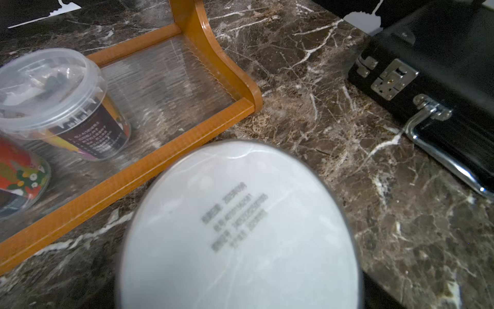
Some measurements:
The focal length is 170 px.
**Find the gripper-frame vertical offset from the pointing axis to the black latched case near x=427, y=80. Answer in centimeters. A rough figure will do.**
Shift 7 cm up.

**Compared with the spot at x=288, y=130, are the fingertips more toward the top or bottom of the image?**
The fingertips are closer to the bottom edge than the spot at x=288, y=130.

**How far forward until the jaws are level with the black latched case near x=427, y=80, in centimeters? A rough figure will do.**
13 cm along the approach axis.

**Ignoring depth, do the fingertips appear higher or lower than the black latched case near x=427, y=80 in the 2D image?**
In the 2D image, the fingertips appear lower than the black latched case near x=427, y=80.

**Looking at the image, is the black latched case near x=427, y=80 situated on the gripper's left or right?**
Right, that's it.

